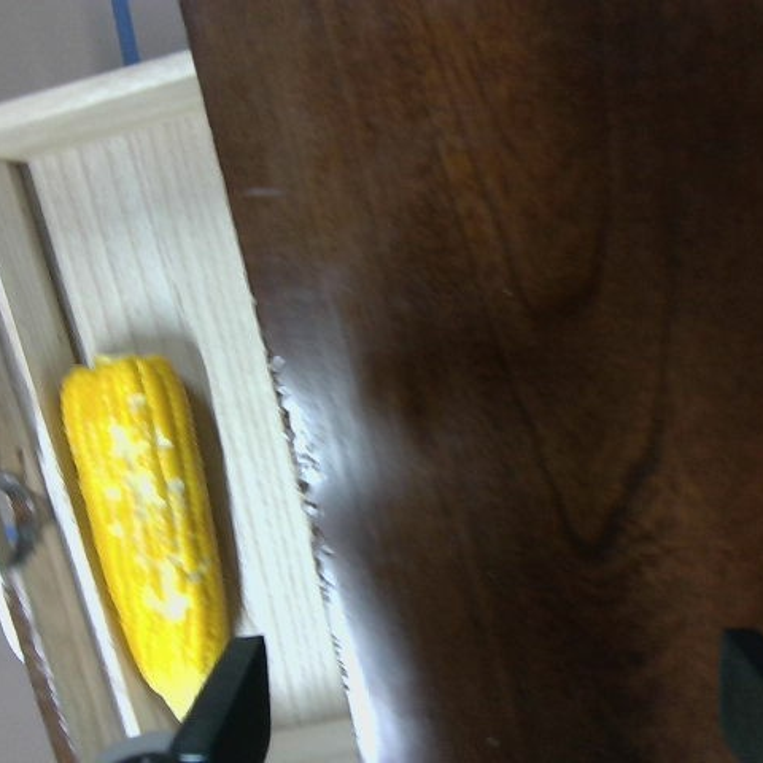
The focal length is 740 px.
[request] What's the left-right and up-down distance between where the gripper is pointing and the corn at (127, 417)?
[reply] Left: 138 millimeters, then up: 28 millimeters.
[request] What's the left-right and up-down distance between where the gripper is pointing and the drawer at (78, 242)?
[reply] Left: 175 millimeters, then up: 102 millimeters.
[request] how far do the fingers have to go forward to get to the drawer
[reply] 189 millimeters.
[request] How much does the wrist need to advance for the fingertips to be even with the corn?
[reply] 145 millimeters.
